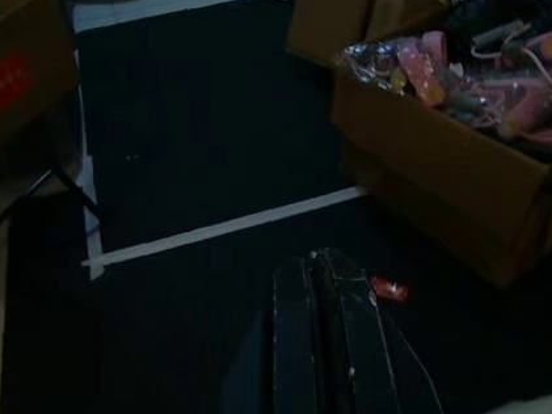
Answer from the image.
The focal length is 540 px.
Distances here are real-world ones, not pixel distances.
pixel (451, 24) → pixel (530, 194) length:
458 millimeters
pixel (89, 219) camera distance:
1283 millimeters
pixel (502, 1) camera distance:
1078 millimeters
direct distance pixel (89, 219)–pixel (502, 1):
1024 millimeters
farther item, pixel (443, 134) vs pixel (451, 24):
pixel (451, 24)
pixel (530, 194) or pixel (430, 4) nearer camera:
pixel (530, 194)
